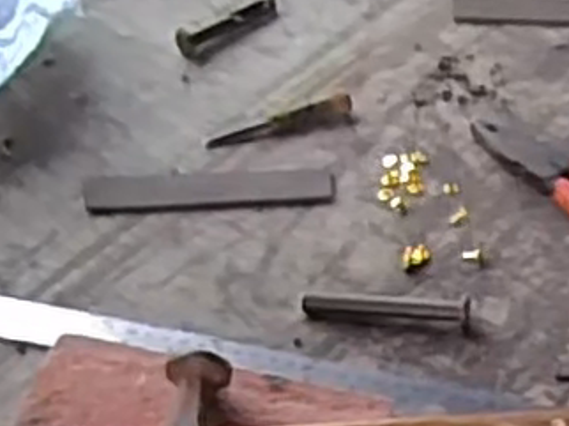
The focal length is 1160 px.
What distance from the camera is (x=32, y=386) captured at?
0.613 m

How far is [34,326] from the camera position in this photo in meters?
0.664

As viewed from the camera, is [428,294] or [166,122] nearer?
[428,294]

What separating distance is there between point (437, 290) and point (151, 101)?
24.3 cm

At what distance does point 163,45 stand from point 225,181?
0.490ft

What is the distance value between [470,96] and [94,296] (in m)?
0.287

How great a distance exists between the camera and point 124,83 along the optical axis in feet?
2.627

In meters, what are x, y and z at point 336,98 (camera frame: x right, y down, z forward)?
(0.034, -0.075, 0.764)

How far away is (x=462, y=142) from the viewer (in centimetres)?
75.0

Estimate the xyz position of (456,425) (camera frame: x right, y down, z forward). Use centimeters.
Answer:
(8.5, 10.4, 56.1)

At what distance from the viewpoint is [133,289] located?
678mm

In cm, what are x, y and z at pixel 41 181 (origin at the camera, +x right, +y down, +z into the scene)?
(-15.0, -1.9, 74.4)

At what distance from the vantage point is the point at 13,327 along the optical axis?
2.185ft

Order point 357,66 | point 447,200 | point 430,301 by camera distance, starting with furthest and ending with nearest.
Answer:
point 357,66
point 447,200
point 430,301

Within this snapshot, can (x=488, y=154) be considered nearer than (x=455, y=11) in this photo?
Yes

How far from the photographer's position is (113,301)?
671 mm

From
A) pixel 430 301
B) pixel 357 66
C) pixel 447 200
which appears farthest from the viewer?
pixel 357 66

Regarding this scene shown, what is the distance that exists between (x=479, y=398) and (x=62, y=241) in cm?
26.9

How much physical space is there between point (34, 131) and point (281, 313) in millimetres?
221

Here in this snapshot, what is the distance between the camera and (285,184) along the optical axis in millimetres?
728

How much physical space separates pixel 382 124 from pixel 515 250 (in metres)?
0.136

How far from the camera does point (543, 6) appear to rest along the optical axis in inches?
33.05

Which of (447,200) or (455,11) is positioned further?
(455,11)
